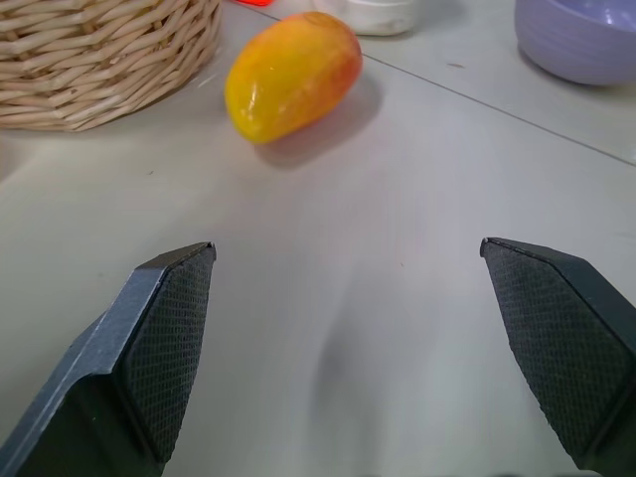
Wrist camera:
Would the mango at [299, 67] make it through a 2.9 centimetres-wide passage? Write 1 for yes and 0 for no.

0

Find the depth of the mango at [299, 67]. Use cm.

Looks like 21.0 centimetres.

